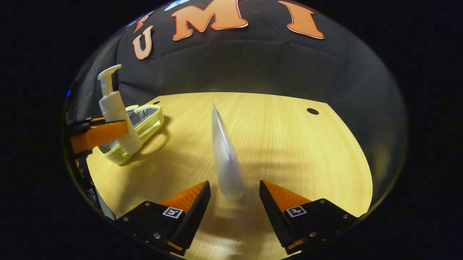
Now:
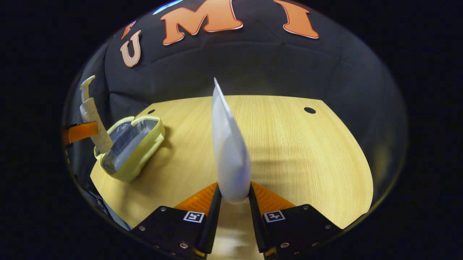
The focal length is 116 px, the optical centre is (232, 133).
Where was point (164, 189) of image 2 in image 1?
[151, 173]
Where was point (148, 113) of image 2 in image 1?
[153, 104]
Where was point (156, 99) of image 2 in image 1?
[162, 91]
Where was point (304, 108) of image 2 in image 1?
[307, 109]
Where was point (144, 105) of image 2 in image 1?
[151, 97]
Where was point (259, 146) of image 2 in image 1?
[254, 140]
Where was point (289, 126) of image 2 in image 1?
[287, 124]
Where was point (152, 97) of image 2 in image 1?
[159, 89]
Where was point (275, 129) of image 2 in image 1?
[273, 125]
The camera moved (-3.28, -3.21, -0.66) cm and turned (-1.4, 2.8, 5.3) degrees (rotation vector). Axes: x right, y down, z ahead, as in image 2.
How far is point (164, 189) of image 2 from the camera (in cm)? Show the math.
Match in image 1: (151, 173)
Lens distortion: too large to triangulate
Depth ≈ 22.3 cm
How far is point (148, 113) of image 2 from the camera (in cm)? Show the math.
Match in image 1: (153, 104)
Lens distortion: too large to triangulate
Depth ≈ 56.1 cm
